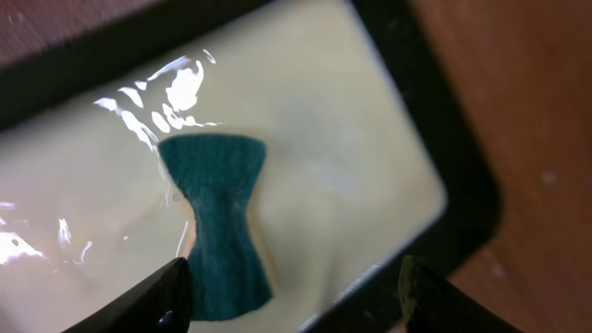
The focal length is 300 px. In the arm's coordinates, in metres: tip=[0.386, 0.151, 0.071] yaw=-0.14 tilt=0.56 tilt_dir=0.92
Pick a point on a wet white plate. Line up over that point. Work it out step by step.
Wet white plate: pixel (287, 83)
Going straight down, the gripper lands at: (254, 230)
Offset right in the image: about 0.018 m
Offset up in the image: about 0.085 m
Image right, in the arm's axes = (cos(yaw), sin(yaw)) = (cos(-0.14), sin(-0.14)) = (0.990, -0.140)
Image up, in the arm's axes = (-sin(yaw), cos(yaw)) = (0.140, 0.990)
Move = offset right * image right + offset up * image up = 0.018 * (0.990, -0.140) + 0.085 * (0.140, 0.990) = (0.030, 0.082) m
Target = tip + move = (0.386, 0.151) + (0.030, 0.082) = (0.416, 0.233) m
Distance to move = sqrt(0.030^2 + 0.082^2) = 0.087 m
Lined up before the move (within 0.02 m)? 0.087 >= 0.02, so no
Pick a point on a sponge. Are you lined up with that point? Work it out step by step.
Sponge: pixel (213, 161)
Going straight down, the gripper lands at: (254, 230)
Offset right in the image: about -0.023 m
Offset up in the image: about 0.037 m
Image right, in the arm's axes = (cos(yaw), sin(yaw)) = (cos(-0.14), sin(-0.14)) = (0.990, -0.140)
Image up, in the arm's axes = (-sin(yaw), cos(yaw)) = (0.140, 0.990)
Move = offset right * image right + offset up * image up = -0.023 * (0.990, -0.140) + 0.037 * (0.140, 0.990) = (-0.018, 0.040) m
Target = tip + move = (0.386, 0.151) + (-0.018, 0.040) = (0.368, 0.191) m
Distance to move = sqrt((-0.018)^2 + 0.040^2) = 0.044 m
Lined up (within 0.02 m)? 0.044 >= 0.02, so no
